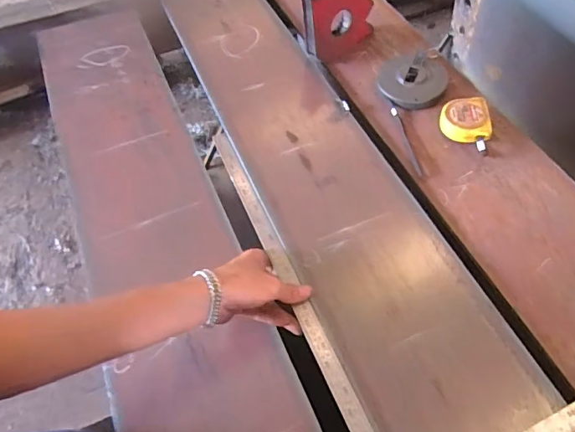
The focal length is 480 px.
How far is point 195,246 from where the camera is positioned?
2.156 feet

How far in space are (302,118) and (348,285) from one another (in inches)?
11.17

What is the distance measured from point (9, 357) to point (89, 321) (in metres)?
0.061

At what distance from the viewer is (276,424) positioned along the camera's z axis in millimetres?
482

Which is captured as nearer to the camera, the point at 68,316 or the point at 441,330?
the point at 68,316

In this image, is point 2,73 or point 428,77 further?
point 2,73

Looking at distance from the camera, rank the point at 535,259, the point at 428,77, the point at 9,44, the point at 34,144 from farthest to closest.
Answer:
the point at 34,144, the point at 9,44, the point at 428,77, the point at 535,259

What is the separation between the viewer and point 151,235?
2.104 feet

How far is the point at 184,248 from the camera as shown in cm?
65.5

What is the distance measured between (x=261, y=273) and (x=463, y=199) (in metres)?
0.304

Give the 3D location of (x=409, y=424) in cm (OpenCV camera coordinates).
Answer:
(11.8, 19.9, 46.8)

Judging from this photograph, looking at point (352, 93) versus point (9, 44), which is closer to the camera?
point (352, 93)

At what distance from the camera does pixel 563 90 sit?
1.213m

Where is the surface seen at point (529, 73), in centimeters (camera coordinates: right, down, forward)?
(67.4, -39.8, 129.1)

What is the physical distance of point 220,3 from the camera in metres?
0.893

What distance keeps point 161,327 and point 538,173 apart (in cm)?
51.6

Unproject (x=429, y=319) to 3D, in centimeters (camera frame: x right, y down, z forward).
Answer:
(15.5, 11.2, 52.2)

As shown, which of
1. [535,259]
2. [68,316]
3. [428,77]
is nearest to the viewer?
[68,316]

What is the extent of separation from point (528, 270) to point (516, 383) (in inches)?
5.66

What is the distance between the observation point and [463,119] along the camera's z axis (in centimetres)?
66.0

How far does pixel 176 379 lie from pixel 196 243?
19.5cm

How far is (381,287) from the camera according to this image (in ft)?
1.794

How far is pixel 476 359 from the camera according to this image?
495 mm
